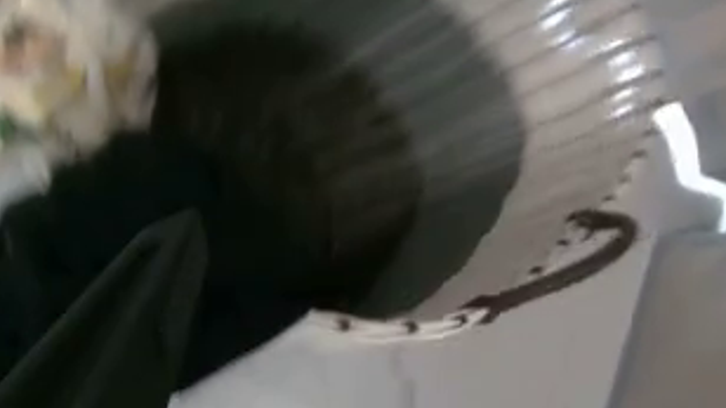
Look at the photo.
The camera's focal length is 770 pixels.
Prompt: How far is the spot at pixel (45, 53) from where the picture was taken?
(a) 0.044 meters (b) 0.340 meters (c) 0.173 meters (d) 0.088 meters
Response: b

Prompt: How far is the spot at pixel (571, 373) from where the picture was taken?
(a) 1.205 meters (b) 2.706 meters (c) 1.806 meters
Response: a

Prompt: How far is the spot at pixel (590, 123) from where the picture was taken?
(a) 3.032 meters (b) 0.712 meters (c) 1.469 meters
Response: b

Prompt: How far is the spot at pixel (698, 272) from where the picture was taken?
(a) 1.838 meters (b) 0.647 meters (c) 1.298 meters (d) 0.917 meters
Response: c

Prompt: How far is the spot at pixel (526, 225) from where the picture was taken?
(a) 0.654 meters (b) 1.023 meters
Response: a

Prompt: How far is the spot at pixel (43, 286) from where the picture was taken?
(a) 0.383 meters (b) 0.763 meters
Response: a

